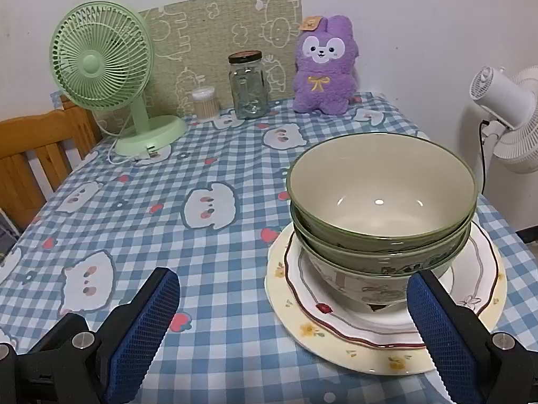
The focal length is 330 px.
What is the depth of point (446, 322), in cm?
8.0
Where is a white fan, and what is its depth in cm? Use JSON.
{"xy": [531, 106], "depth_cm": 60.7}
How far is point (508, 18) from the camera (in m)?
0.690
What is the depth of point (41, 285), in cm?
31.1
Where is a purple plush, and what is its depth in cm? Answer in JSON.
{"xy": [325, 54], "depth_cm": 63.4}
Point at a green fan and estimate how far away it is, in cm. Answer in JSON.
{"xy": [102, 49], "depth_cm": 45.4}
